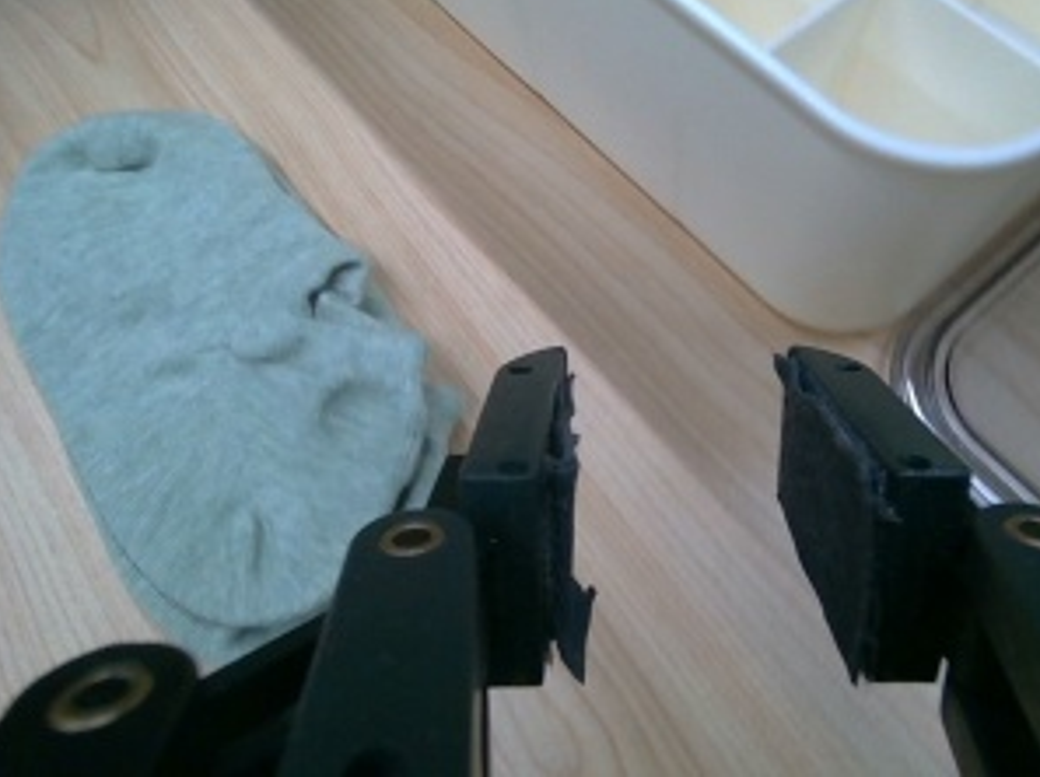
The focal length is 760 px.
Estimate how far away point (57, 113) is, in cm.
22.8
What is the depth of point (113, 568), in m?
0.17
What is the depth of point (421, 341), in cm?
18.9
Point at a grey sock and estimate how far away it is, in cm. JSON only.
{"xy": [222, 355], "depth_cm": 18.1}
